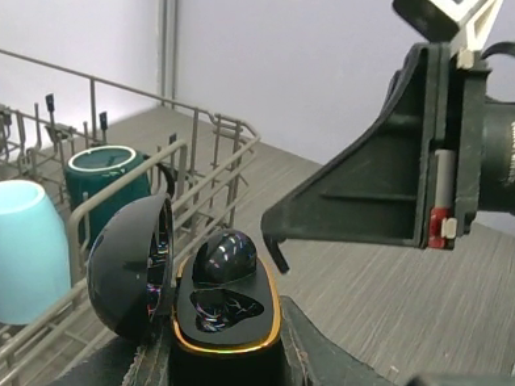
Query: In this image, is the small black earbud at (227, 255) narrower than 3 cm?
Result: Yes.
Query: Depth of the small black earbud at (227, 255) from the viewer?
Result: 12.1 cm.
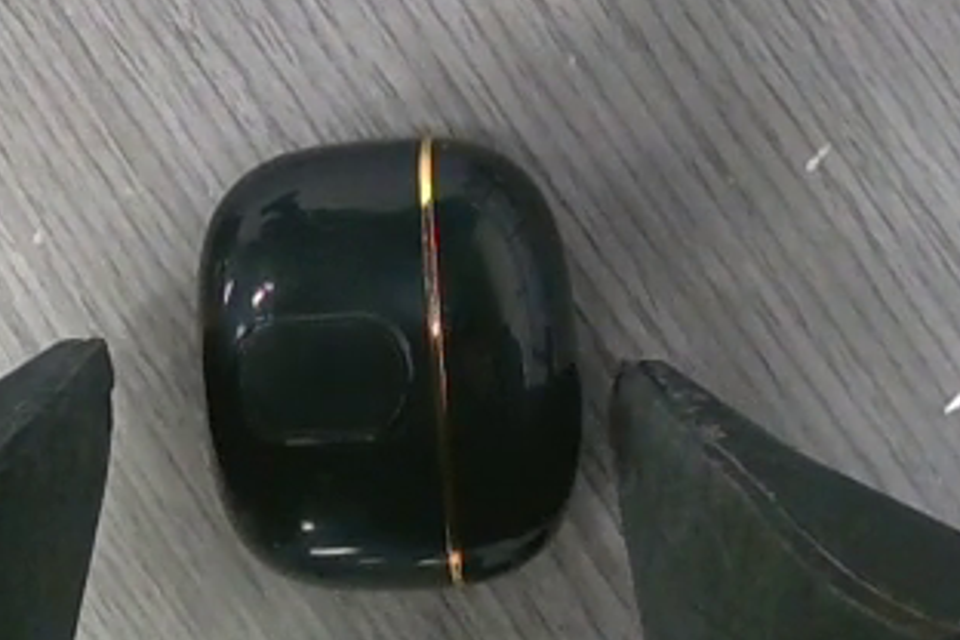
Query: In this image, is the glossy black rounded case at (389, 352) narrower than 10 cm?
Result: Yes.
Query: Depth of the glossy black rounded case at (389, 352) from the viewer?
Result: 13.3 cm.
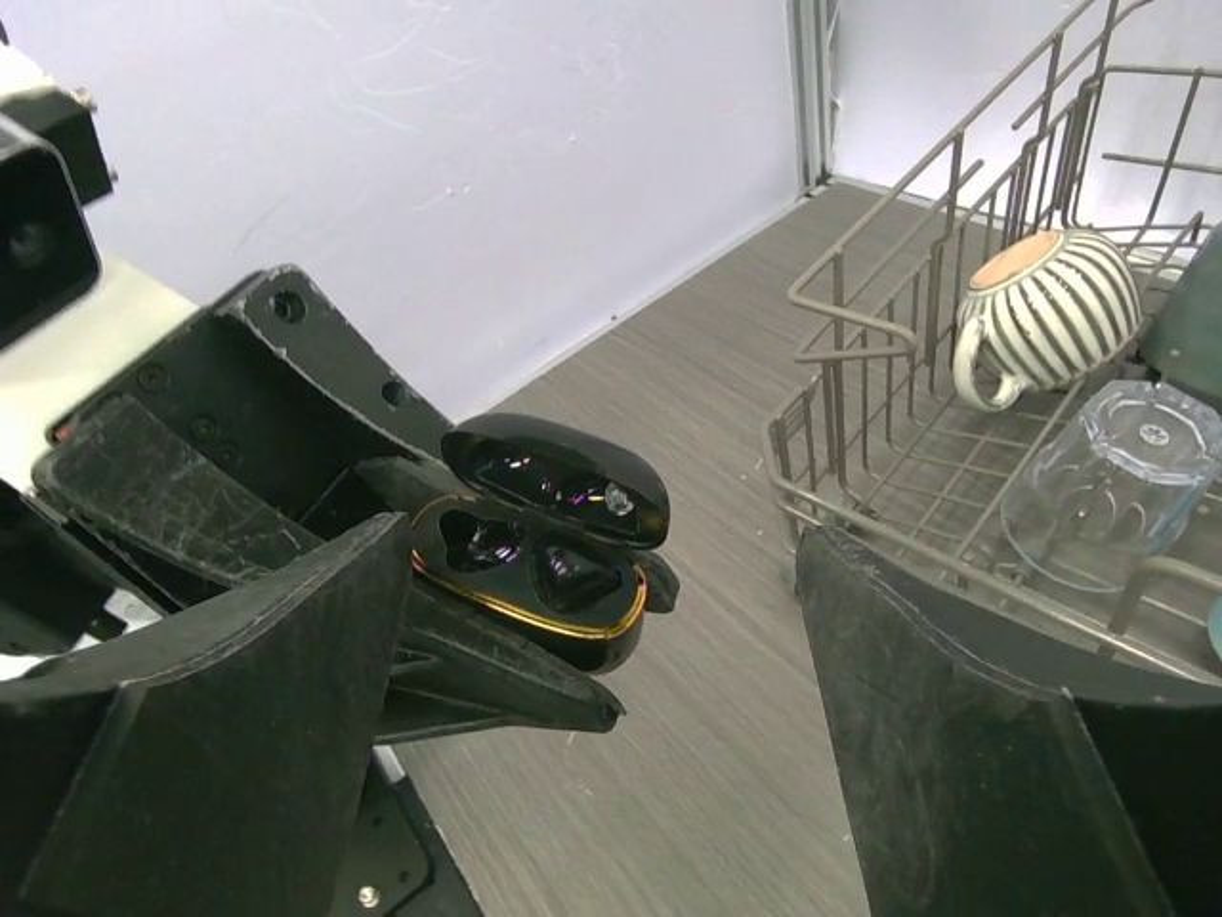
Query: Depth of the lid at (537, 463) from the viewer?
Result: 15.7 cm.
